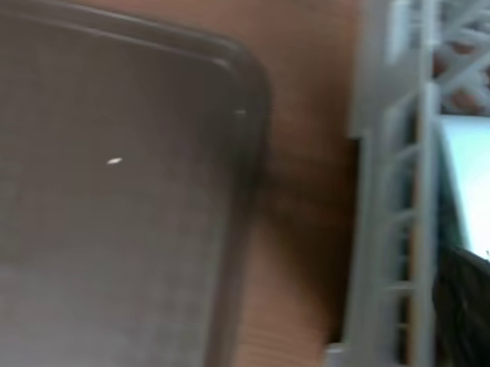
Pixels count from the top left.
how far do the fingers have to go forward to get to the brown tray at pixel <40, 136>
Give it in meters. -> 0.224 meters
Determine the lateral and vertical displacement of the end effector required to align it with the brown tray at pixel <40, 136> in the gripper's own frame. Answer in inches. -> left 4.6 inches and down 3.0 inches
